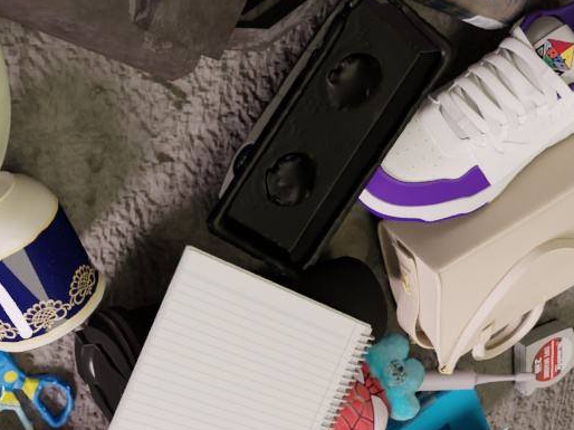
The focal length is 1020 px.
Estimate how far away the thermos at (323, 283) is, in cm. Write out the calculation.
Edge pixels: (77, 374), (379, 281)
Real size across the line of sight ≈ 23.0 cm
Apparent size = sqrt((379 - 77)^2 + (374 - 281)^2) = 316 px
Depth = focal length * real size / apparent size = 1020 * 23.0 / 316 = 74.2 cm
